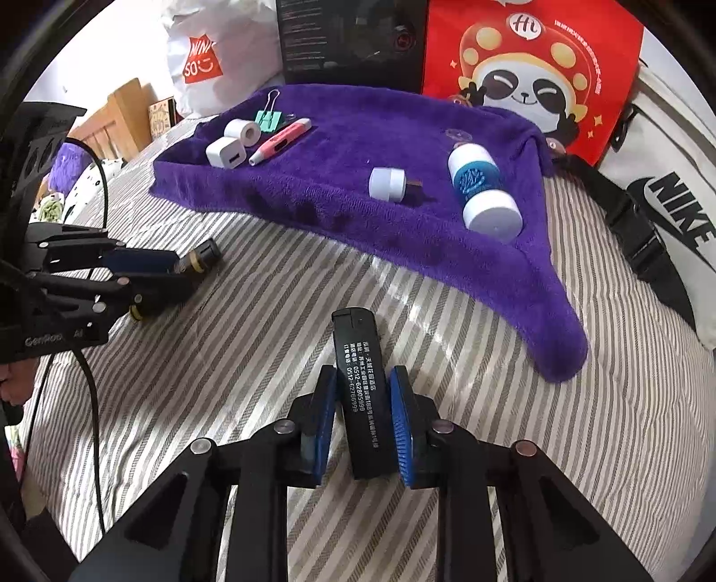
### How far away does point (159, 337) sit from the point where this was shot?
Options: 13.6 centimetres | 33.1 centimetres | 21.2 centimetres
13.6 centimetres

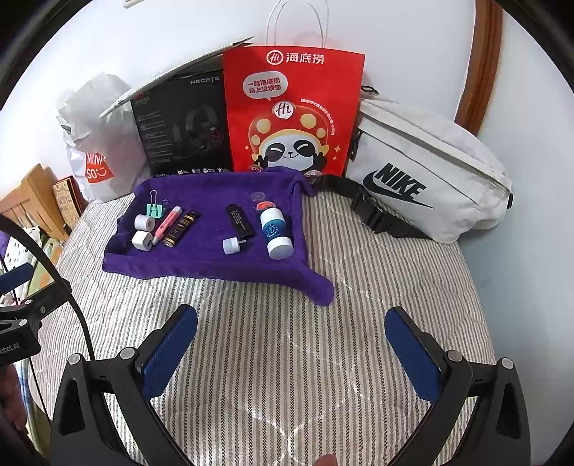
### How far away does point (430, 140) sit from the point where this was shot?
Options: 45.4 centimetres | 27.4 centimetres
27.4 centimetres

